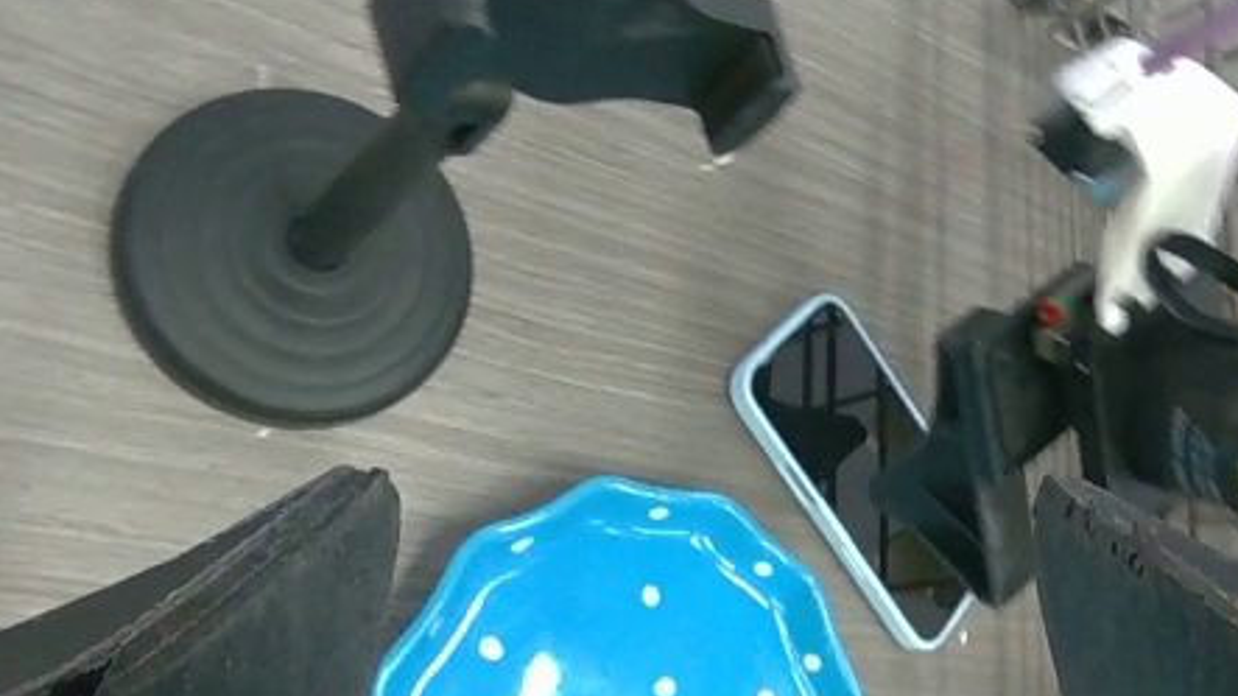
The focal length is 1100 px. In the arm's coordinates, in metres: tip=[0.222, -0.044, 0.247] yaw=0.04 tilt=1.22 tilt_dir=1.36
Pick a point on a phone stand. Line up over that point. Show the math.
Phone stand: pixel (292, 230)
Spot straight below the gripper: (287, 570)
Gap right in the picture ≈ -0.013 m
Gap up in the picture ≈ 0.103 m
Picture right, in the arm's axes = (cos(yaw), sin(yaw)) = (cos(0.04), sin(0.04)) = (0.999, 0.040)
Picture up, in the arm's axes = (-sin(yaw), cos(yaw)) = (-0.040, 0.999)
Move = gap right * picture right + gap up * picture up = -0.013 * (0.999, 0.040) + 0.103 * (-0.040, 0.999) = (-0.017, 0.102) m
Goal = tip + move = (0.222, -0.044) + (-0.017, 0.102) = (0.205, 0.058) m
Length of the move = sqrt((-0.017)^2 + 0.102^2) = 0.103 m
Lined up already (within 0.02 m)? 0.103 >= 0.02, so no
